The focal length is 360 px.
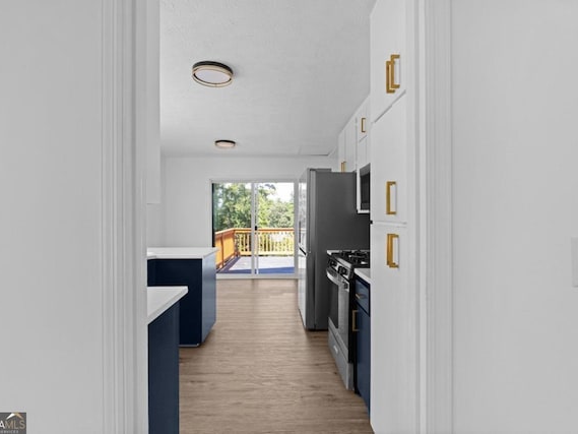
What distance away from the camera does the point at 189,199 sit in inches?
268

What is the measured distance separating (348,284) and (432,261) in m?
1.56

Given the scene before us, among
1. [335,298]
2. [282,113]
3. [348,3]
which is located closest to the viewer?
[348,3]

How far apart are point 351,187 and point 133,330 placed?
320 cm

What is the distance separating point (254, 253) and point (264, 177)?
148 centimetres

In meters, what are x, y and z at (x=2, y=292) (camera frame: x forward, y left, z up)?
(0.83, 0.67, -0.17)

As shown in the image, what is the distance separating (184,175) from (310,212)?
12.3 ft

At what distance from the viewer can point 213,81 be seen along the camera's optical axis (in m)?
3.00

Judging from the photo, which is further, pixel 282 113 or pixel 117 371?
pixel 282 113

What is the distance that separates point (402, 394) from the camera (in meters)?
1.38

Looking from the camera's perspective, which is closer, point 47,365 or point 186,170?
point 47,365

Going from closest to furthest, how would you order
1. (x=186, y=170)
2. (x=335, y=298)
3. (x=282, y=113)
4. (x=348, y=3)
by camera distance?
(x=348, y=3) → (x=335, y=298) → (x=282, y=113) → (x=186, y=170)

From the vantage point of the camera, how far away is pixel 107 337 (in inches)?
32.8

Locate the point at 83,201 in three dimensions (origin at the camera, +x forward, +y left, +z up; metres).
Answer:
(0.83, 0.48, 0.04)

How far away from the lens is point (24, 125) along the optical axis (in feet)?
2.71

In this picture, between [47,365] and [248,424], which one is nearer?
[47,365]

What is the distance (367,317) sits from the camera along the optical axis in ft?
6.84

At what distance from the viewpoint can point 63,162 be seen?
2.72 ft

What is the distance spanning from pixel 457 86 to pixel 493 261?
46cm

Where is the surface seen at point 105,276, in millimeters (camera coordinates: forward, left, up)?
(828, 426, -139)

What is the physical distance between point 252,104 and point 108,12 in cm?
299

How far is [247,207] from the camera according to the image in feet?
22.7

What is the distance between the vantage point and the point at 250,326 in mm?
3917
